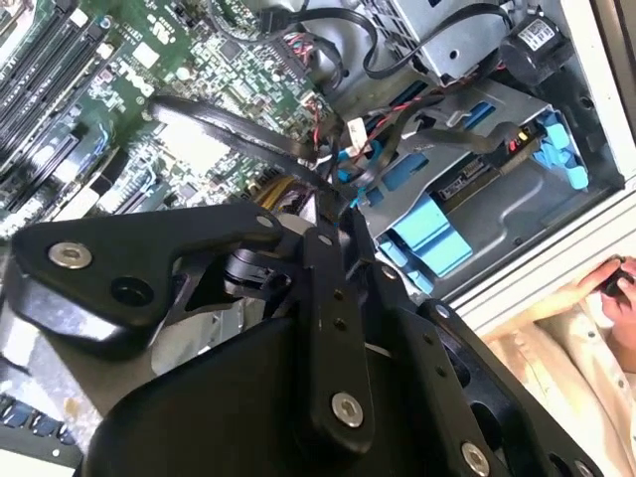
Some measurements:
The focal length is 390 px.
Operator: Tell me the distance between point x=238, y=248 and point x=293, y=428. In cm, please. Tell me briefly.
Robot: I'd say 5.0 cm.
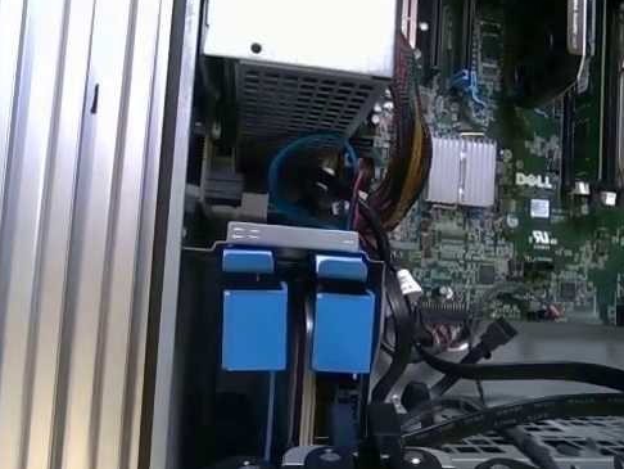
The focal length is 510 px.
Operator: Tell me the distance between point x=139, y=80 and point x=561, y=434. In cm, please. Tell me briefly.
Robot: I'd say 33.0 cm.
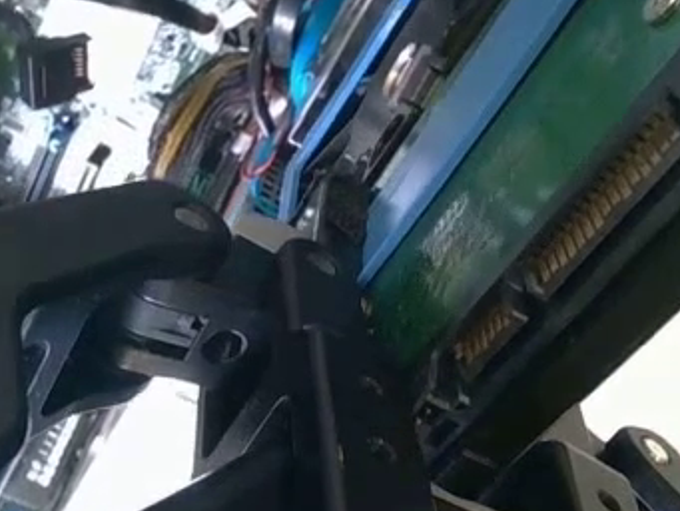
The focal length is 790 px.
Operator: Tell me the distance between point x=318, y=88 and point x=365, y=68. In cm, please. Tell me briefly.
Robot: I'd say 5.2 cm.
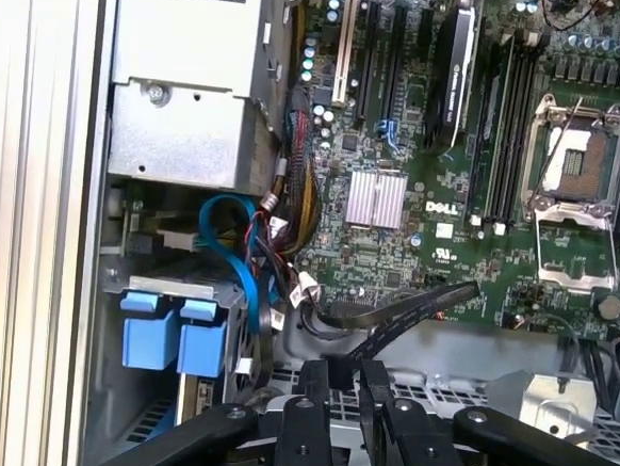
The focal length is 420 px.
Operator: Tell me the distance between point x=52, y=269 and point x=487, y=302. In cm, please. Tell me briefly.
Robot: I'd say 31.2 cm.
